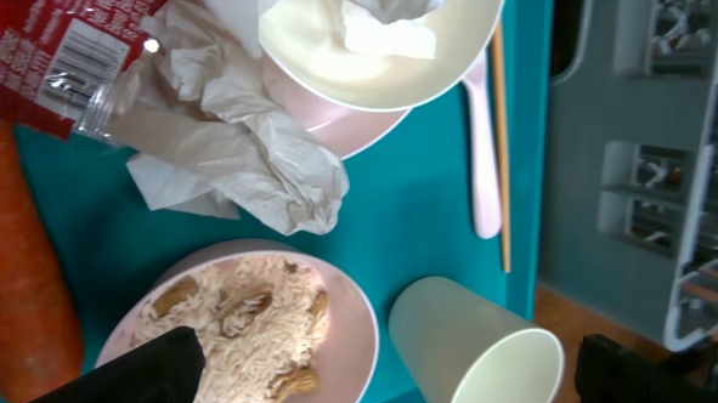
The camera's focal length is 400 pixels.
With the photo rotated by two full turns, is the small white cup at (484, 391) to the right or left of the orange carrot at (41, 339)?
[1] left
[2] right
[2]
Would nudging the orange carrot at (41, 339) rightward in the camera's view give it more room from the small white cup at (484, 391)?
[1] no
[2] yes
[1]
